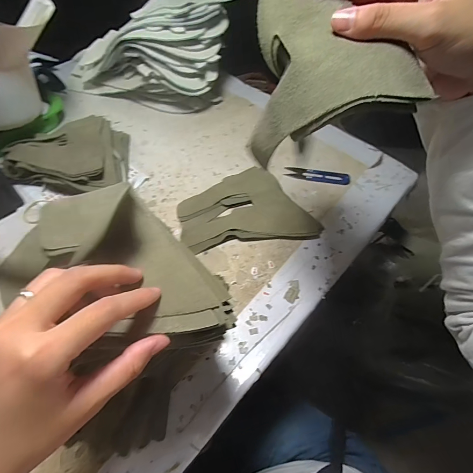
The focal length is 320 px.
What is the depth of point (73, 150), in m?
0.48
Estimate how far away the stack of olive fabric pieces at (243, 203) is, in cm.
47.2
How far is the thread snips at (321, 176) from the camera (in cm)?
51.8
